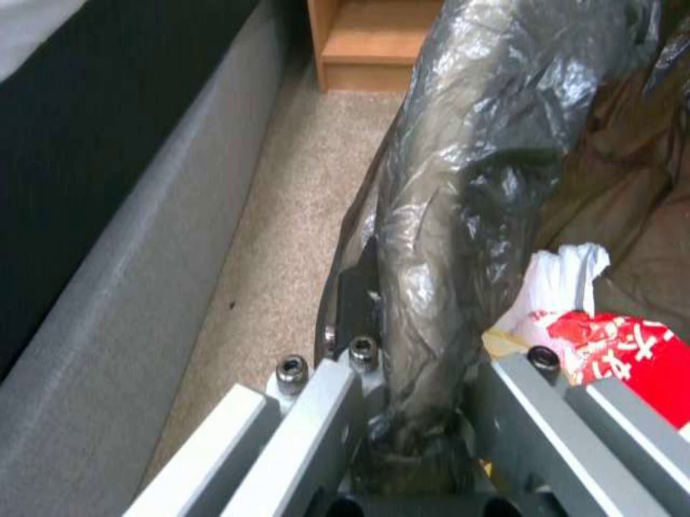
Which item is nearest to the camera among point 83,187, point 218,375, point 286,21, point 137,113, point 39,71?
point 39,71

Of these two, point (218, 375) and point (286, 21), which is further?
point (286, 21)

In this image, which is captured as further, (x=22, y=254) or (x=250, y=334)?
(x=250, y=334)

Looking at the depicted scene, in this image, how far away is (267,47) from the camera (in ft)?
2.262

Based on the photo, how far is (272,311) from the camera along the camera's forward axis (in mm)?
538

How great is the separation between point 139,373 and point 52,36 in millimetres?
266

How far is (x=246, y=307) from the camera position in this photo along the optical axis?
0.544 meters

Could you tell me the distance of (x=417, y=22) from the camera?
0.755 meters

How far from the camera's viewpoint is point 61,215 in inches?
12.11

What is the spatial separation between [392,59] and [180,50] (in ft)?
1.407

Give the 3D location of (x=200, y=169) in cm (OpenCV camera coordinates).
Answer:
(-19.9, -9.6, 48.7)

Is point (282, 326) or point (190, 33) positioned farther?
point (282, 326)

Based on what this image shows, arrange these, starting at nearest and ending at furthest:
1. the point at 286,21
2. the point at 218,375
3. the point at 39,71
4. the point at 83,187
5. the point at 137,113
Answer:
the point at 39,71
the point at 83,187
the point at 137,113
the point at 218,375
the point at 286,21

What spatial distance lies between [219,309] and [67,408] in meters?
0.239

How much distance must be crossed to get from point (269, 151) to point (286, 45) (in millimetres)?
228

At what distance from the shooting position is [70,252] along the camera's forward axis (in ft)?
1.054

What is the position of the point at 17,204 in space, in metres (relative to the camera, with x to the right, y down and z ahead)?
(-0.255, -0.034, 0.272)

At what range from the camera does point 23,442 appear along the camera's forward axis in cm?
28.6

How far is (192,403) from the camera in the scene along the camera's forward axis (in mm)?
480

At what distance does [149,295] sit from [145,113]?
0.506 feet

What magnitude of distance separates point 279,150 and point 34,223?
0.461 metres

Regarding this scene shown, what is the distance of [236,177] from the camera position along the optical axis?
0.592 metres

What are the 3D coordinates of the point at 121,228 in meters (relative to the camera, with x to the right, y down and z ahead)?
(-0.236, -0.026, 0.369)
